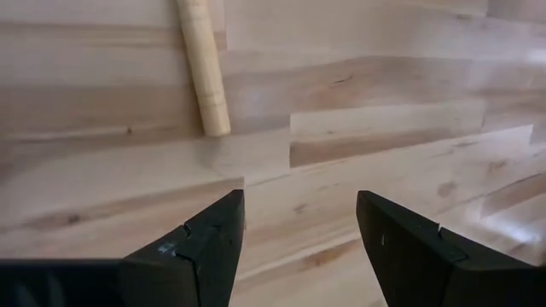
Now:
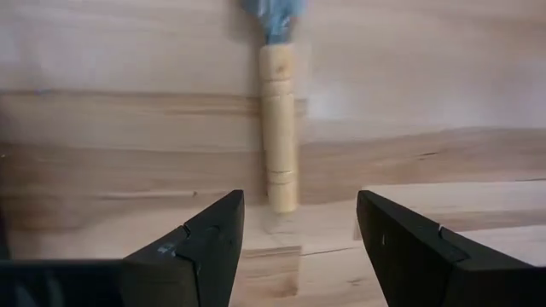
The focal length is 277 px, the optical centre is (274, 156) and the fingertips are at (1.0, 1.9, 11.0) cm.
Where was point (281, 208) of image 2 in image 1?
[215, 133]
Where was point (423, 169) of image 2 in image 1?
[337, 96]
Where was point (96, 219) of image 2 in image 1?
[27, 165]
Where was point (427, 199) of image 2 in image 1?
[347, 123]
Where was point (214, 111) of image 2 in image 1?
[137, 43]
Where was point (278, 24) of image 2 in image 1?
out of view
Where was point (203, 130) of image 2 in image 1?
[128, 63]
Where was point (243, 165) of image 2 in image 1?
[174, 98]
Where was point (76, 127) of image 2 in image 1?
out of view
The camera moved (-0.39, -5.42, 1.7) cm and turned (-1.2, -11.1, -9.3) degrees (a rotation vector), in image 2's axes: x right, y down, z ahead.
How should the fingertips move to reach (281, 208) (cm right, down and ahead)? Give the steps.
Same point in image 1: (215, 133)
Lens distortion: small
Corrected for the turn = (215, 133) rotated by (1.2, 11.1, 9.3) degrees = (274, 123)
Parallax in y = 123 - 208 = -85 px
Pixels from centre = 123 - 156 = -33 px
Depth = (focal length * move down - pixels from centre * move ahead) / parallax = (277 * (-5.42) - (-33) * 1.7) / (-85) = (-1501.34 - (-56.1)) / (-85) = -1445.24 / (-85) = 17.0 cm
Right of the camera = (x - centre x) * depth / focal length = (281 - 274) * 17.0 / 277 = 0.4 cm
Down from the camera = (y - centre y) * depth / focal length = (208 - 156) * 17.0 / 277 = 3.2 cm
From the fingertips = (right, down, depth) - fingertips = (0.4, 3.2, 17.0) - (1.0, 1.9, 11.0) = (-0.6, 1.3, 6.0) cm
Between the fingers? no
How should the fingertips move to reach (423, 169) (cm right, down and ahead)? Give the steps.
Same point in image 1: (337, 96)
Lens distortion: small
Corrected for the turn = (337, 96) rotated by (1.2, 11.1, 9.3) degrees = (407, 102)
Parallax in y = 102 - 169 = -67 px
Pixels from centre = 102 - 156 = -54 px
Depth = (focal length * move down - pixels from centre * move ahead) / parallax = (277 * (-5.42) - (-54) * 1.7) / (-67) = (-1501.34 - (-91.8)) / (-67) = -1409.54 / (-67) = 21.0 cm
Right of the camera = (x - centre x) * depth / focal length = (423 - 274) * 21.0 / 277 = 11.3 cm
Down from the camera = (y - centre y) * depth / focal length = (169 - 156) * 21.0 / 277 = 1.0 cm
From the fingertips = (right, down, depth) - fingertips = (11.3, 1.0, 21.0) - (1.0, 1.9, 11.0) = (10.3, -0.9, 10.0) cm
Between the fingers? no
